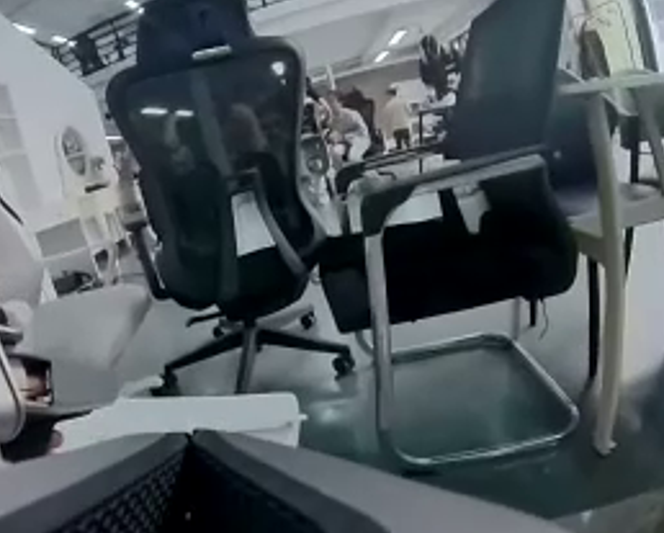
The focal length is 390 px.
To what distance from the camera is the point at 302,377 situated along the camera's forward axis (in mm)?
1261

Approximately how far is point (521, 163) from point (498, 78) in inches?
12.34

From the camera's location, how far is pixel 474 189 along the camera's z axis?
36.41 inches

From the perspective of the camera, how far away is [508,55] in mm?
777

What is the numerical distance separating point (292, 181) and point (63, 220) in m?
2.386

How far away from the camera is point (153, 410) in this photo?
0.421 m

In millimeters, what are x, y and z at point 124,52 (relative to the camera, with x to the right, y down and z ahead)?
(-3241, -3646, 5249)

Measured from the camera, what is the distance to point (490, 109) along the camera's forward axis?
845 millimetres

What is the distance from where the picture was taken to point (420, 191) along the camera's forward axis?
0.628 metres

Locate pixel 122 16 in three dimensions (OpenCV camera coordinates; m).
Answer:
(-3.206, -4.242, 5.023)

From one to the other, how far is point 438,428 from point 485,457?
152mm

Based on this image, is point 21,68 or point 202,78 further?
point 21,68

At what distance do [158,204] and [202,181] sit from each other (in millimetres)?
128

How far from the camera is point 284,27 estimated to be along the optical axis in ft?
16.483

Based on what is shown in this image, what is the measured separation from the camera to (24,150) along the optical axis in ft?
7.730

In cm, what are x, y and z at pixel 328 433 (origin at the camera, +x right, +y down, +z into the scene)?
(0.6, 43.8, 101.1)

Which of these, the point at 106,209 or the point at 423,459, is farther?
the point at 106,209

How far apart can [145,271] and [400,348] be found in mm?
880

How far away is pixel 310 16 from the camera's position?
16.308 ft

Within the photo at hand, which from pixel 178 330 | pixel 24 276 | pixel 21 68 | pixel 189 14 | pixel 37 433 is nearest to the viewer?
pixel 37 433

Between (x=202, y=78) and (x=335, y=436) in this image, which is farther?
(x=335, y=436)

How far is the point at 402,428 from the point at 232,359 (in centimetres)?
68.2

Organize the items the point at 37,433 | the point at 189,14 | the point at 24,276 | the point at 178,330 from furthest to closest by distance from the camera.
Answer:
the point at 178,330, the point at 24,276, the point at 189,14, the point at 37,433
